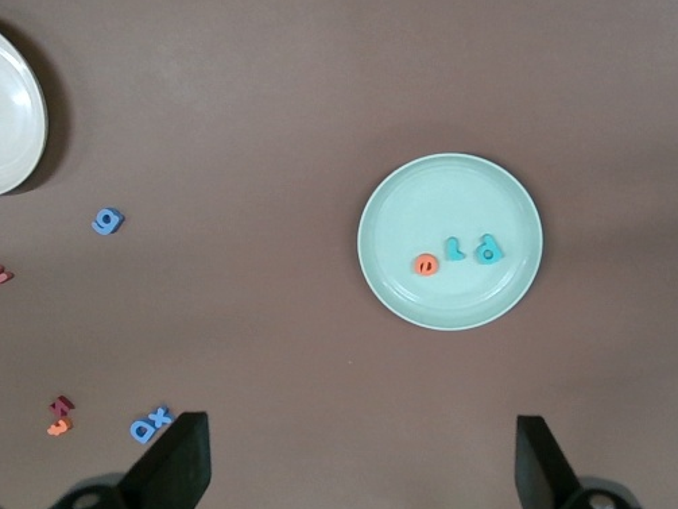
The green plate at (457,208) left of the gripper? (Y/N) N
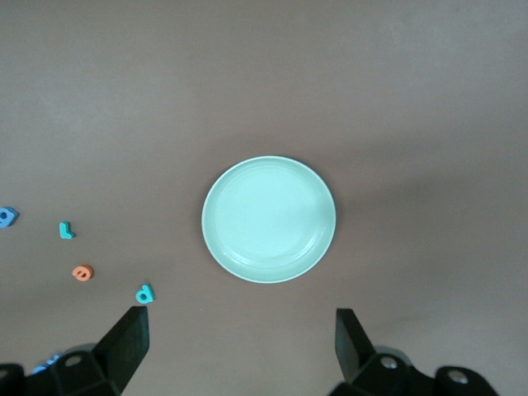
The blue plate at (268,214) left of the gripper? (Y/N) N
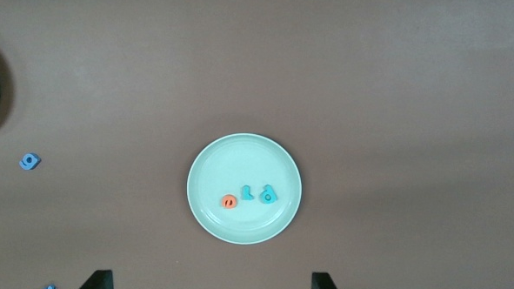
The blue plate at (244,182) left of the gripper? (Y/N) N
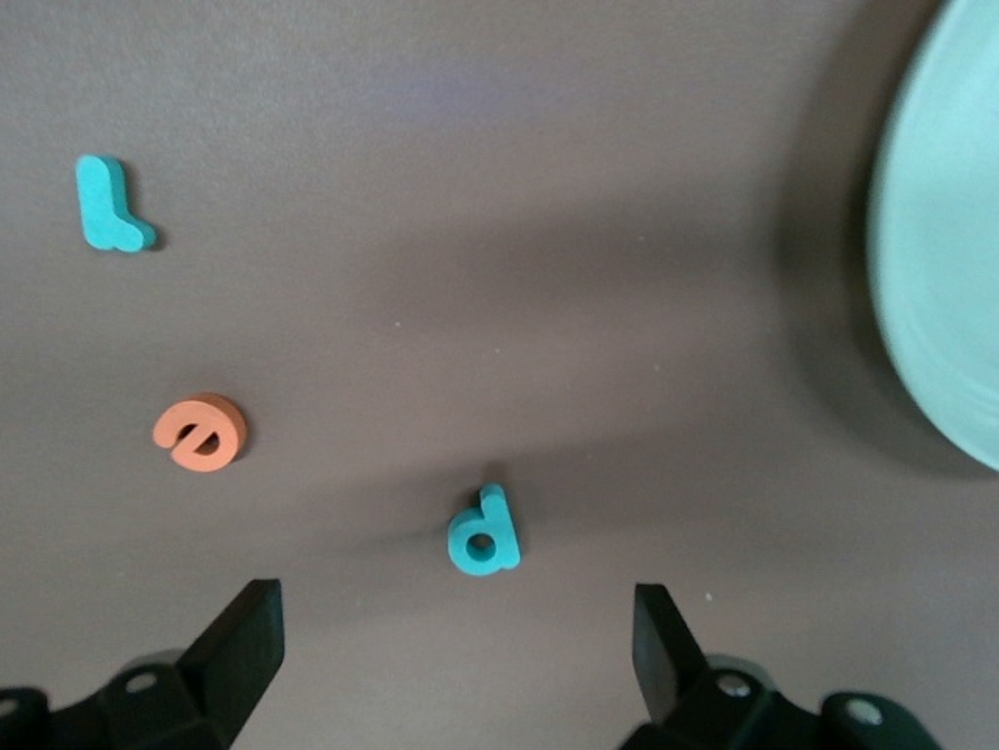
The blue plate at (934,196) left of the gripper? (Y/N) N
